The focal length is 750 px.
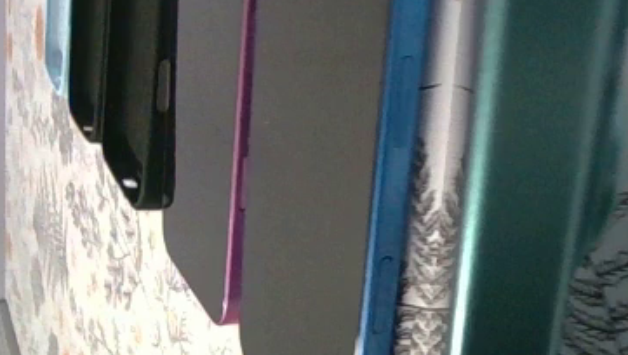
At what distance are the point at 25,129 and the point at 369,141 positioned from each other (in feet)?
1.934

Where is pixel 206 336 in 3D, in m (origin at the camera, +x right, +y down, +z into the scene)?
(-0.037, 0.057, 0.278)

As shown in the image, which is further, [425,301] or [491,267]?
[425,301]

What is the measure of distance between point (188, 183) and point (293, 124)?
0.293 ft

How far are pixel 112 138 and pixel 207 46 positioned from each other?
0.428 feet

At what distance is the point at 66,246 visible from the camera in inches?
20.62

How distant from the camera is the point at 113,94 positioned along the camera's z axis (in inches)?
14.20

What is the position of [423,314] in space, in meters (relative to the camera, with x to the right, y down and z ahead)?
(0.023, 0.028, 0.153)

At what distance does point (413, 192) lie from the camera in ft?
0.503

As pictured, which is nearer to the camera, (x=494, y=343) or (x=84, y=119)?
(x=494, y=343)

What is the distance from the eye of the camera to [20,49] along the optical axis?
692 mm

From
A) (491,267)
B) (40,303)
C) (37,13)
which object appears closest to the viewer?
(491,267)

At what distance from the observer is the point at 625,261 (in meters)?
0.105

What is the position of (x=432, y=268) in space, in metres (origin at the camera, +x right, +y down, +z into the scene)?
(0.024, 0.018, 0.149)

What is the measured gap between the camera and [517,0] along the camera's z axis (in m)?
0.044

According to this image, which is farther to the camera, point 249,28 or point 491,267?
point 249,28

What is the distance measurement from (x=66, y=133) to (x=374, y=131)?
397 millimetres

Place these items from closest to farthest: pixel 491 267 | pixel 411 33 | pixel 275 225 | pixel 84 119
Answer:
pixel 491 267 → pixel 411 33 → pixel 275 225 → pixel 84 119

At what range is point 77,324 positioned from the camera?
501 mm

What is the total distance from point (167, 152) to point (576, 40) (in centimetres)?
25.0

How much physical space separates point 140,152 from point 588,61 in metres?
0.300

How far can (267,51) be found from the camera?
0.195 m

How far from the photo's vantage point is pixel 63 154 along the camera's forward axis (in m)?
0.519
